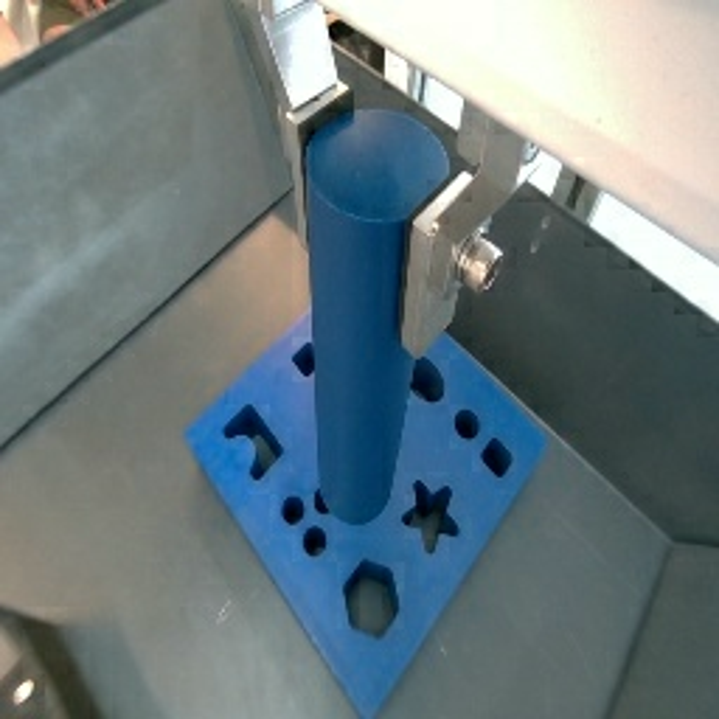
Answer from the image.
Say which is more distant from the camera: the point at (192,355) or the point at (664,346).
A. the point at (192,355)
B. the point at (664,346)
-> A.
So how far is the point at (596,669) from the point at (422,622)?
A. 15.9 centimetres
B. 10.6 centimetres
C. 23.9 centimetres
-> A.
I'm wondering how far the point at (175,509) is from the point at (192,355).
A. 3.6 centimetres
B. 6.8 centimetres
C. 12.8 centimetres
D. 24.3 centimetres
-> C.
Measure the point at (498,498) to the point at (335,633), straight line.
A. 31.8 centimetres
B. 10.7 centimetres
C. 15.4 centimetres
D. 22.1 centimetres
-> C.
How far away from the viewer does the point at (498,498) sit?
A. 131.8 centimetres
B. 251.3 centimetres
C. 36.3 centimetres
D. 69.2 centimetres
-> C.
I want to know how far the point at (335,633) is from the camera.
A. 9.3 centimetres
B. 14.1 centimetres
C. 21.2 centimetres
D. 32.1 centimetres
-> D.
